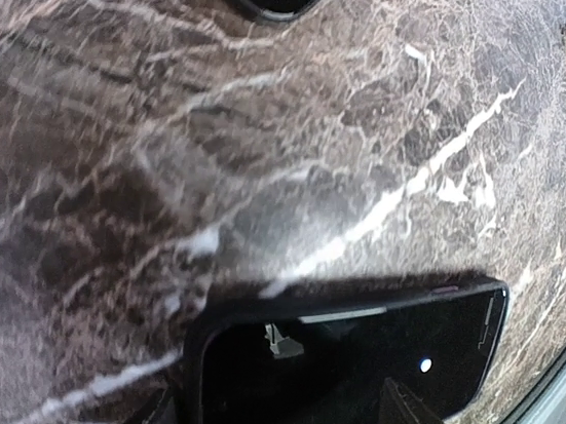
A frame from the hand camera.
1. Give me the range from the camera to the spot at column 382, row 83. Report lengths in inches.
4.2 inches
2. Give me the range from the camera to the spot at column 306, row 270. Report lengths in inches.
4.1 inches
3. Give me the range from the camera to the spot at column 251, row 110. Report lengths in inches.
3.5 inches
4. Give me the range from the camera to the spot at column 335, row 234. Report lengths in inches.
4.2 inches
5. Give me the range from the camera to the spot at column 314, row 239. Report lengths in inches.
4.1 inches
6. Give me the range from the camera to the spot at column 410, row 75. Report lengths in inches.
4.4 inches
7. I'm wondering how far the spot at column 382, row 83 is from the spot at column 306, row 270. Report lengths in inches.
2.5 inches
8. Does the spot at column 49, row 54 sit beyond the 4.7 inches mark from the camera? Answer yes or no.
no
